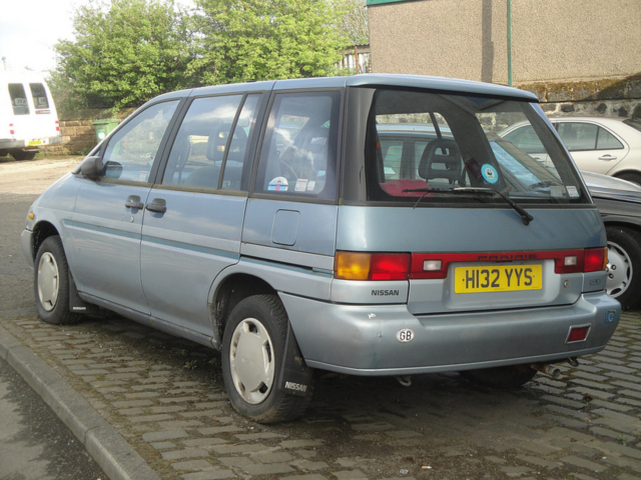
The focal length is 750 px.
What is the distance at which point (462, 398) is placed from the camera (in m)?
4.52

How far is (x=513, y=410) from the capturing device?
4289 millimetres

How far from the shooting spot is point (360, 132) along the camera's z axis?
3566mm

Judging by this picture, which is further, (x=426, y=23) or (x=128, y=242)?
(x=426, y=23)

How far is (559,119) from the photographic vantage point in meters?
10.6

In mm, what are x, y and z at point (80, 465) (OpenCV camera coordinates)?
(-1161, 1093, 3605)

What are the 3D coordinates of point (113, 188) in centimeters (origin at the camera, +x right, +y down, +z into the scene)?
(-146, -36, 529)

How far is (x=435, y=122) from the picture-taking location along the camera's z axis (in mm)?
3965

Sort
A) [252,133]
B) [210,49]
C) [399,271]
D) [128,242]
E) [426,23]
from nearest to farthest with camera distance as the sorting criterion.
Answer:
[399,271] < [252,133] < [128,242] < [426,23] < [210,49]

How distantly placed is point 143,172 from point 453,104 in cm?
222

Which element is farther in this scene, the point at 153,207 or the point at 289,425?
the point at 153,207

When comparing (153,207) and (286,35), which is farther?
(286,35)

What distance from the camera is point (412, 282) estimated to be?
348cm

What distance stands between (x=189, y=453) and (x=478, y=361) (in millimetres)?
1456

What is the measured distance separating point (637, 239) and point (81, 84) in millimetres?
26113

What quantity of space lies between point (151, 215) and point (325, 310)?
1.79 metres

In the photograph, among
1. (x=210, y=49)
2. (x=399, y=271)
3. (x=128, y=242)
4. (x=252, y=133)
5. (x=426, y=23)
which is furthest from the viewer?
(x=210, y=49)

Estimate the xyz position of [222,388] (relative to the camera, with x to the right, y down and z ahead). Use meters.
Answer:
(-0.61, 0.92, 4.61)

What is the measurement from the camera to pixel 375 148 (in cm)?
358

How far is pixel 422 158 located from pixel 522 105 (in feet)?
2.86

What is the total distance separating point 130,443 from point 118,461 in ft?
0.78

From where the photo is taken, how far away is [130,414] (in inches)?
159

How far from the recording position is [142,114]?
5406mm
